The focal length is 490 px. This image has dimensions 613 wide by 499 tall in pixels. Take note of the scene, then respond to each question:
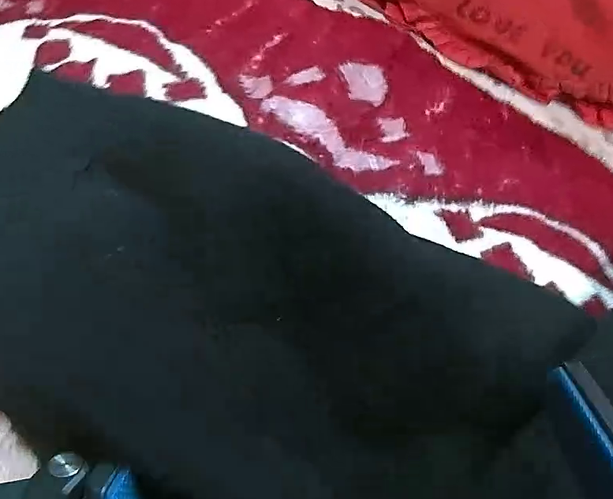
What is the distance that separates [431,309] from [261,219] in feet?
0.205

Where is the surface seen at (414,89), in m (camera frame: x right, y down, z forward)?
(0.057, -0.088, 0.251)

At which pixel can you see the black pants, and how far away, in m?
[241, 298], 0.149 m

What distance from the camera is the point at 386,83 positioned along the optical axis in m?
0.237

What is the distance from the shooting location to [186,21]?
0.246 meters

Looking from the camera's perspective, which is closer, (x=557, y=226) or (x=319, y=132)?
(x=319, y=132)

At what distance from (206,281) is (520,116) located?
0.221 metres

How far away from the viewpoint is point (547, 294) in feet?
0.569

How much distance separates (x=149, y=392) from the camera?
128 millimetres

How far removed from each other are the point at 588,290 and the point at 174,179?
196 mm

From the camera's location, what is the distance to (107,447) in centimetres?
12.0

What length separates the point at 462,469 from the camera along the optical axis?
136mm

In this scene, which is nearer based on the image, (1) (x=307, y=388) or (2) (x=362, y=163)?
(1) (x=307, y=388)

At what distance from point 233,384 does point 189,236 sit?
1.93 inches

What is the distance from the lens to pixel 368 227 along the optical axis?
161mm

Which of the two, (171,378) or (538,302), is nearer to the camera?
(171,378)

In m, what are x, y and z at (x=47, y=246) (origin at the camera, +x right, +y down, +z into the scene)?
(-0.085, -0.001, 0.143)

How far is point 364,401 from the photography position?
14.2 cm
